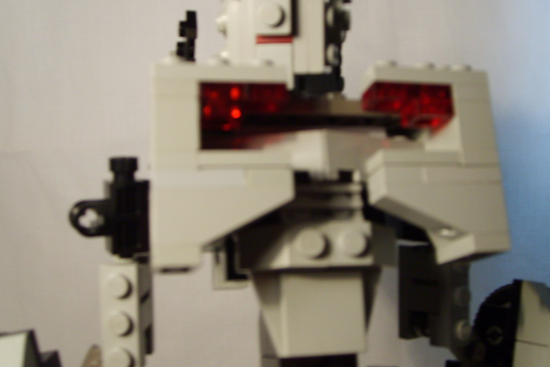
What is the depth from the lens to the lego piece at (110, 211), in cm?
14.3
